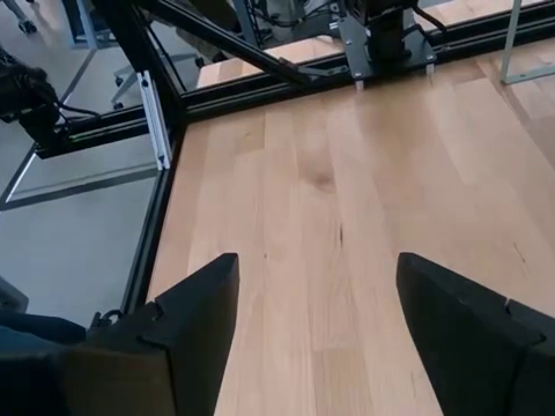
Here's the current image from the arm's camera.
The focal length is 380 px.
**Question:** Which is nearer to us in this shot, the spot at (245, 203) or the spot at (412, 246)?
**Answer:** spot at (412, 246)

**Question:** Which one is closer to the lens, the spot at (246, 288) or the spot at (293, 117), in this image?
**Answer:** spot at (246, 288)

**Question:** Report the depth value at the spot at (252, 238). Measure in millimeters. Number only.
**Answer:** 452

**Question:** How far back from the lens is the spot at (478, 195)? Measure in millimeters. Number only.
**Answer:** 403

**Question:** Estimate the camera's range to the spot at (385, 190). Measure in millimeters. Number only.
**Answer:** 443

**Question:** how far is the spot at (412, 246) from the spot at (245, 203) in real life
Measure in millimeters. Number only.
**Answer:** 215

